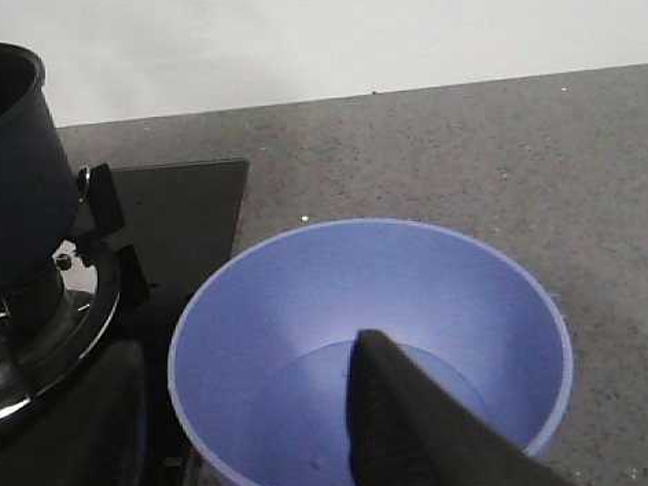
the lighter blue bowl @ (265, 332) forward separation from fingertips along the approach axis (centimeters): 19
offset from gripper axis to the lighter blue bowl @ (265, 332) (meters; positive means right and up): +0.01, -0.10
